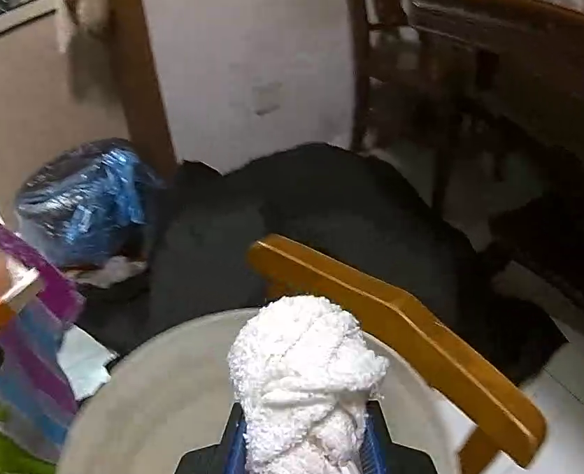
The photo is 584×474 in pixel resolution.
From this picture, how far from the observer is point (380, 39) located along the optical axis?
4.595 feet

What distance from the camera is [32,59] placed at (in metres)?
1.078

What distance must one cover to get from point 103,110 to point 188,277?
76.4 cm

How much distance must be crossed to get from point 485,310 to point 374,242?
318 millimetres

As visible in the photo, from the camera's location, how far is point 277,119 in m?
1.411

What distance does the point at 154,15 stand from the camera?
99.6 centimetres

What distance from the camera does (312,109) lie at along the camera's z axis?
1.476 meters

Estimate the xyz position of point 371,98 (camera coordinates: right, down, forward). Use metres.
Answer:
(0.285, -0.518, 1.525)

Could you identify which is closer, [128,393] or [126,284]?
[128,393]

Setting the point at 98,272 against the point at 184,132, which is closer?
the point at 98,272

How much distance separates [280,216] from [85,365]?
0.617 meters

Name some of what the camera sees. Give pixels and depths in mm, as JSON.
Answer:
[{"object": "basin", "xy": [140, 409], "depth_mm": 305}]

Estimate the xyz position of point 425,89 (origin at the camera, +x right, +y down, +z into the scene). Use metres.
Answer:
(0.382, -0.442, 1.173)

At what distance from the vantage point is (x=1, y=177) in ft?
3.891

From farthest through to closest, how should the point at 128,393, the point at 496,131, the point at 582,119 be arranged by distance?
the point at 496,131 > the point at 582,119 > the point at 128,393

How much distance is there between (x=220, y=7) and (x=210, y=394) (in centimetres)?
109.4

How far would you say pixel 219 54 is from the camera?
1.174 meters

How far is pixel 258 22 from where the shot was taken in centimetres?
118.4
